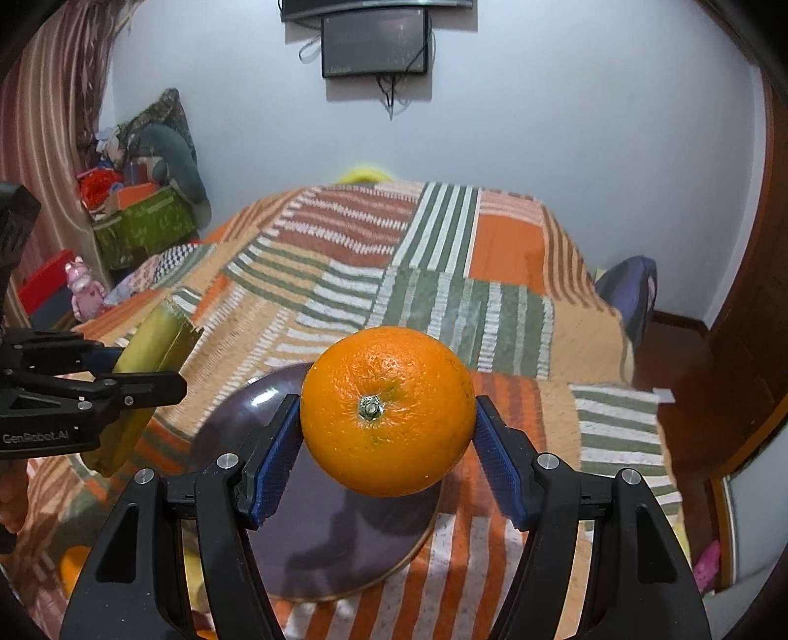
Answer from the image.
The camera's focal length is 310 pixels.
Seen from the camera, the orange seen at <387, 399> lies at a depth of 9.2 cm.
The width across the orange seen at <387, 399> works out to 6.1 cm.
